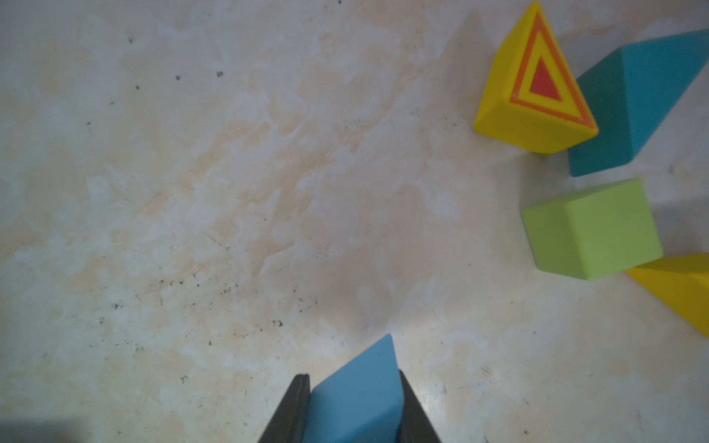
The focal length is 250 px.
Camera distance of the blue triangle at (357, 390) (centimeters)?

7.7

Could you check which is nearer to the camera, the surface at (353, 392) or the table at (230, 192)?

surface at (353, 392)

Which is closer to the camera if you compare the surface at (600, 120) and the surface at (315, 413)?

surface at (315, 413)

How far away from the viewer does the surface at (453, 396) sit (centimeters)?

13.1

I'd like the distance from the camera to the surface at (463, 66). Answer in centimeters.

12.4

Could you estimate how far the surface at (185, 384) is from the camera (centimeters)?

14.1

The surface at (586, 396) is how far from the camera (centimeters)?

12.7

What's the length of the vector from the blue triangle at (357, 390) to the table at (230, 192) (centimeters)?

11.2

